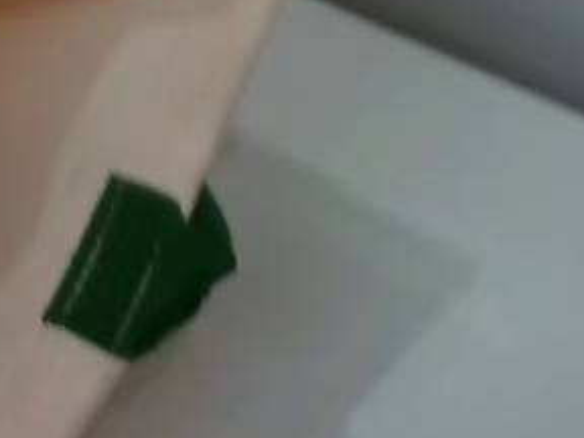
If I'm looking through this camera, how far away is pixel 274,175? 40.1 cm.
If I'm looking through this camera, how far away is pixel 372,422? 33.2 cm.
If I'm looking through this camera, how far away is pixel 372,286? 36.3 cm.
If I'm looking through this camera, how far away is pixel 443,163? 39.1 cm.
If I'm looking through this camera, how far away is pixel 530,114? 40.0 cm.
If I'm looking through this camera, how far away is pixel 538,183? 37.8 cm.
